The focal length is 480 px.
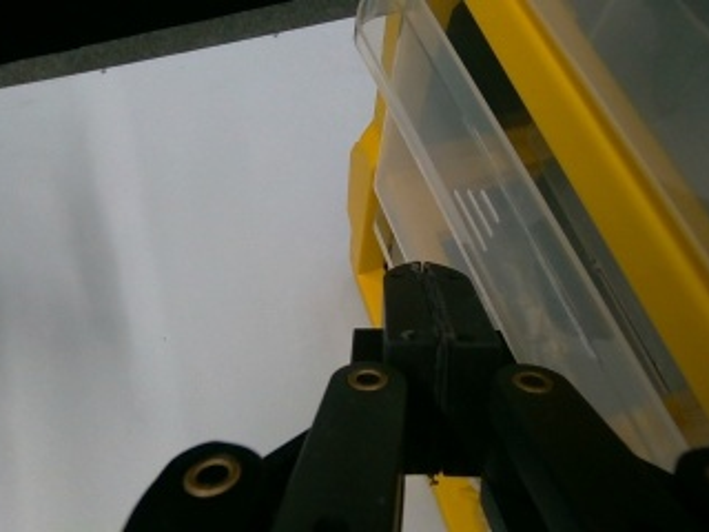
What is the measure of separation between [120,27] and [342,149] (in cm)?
102.1

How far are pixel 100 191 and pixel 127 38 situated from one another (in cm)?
100.3

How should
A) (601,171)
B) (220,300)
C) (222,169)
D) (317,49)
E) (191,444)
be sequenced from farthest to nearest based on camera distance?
(317,49) → (222,169) → (220,300) → (191,444) → (601,171)

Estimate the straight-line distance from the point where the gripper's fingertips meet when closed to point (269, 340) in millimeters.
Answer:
182

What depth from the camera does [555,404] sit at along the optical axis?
0.221 ft

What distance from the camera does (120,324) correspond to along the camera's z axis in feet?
0.92

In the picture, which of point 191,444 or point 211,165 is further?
point 211,165

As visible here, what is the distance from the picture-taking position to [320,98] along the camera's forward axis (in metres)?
0.35

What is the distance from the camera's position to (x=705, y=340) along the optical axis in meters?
0.07

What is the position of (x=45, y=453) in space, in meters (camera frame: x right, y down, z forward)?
(-0.158, 0.096, 0.251)

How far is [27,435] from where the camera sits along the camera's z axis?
0.25 m

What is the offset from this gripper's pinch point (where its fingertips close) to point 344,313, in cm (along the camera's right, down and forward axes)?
(-1.9, 2.2, 17.5)

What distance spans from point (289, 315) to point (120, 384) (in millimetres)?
97

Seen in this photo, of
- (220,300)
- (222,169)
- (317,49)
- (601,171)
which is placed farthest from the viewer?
(317,49)

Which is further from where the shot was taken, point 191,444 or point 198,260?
point 198,260

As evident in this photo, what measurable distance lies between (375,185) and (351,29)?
24.6 cm

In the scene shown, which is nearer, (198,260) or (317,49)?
(198,260)

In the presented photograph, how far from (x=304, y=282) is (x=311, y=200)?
0.06 m

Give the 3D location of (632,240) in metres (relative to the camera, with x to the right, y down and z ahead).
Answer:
(0.043, -0.004, 0.072)

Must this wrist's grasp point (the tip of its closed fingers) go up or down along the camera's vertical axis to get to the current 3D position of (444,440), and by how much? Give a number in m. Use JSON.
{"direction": "down", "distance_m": 0.023}

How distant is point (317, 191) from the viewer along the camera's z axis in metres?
0.32

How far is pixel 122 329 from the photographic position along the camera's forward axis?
0.28 meters

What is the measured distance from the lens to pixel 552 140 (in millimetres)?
83

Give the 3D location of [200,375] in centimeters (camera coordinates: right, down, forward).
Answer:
(-8.5, 6.1, 26.9)

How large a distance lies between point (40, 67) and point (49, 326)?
1084mm

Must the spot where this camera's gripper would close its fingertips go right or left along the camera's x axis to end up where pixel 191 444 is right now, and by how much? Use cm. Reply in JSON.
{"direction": "left", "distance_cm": 9.8}

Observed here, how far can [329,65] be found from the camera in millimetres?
364
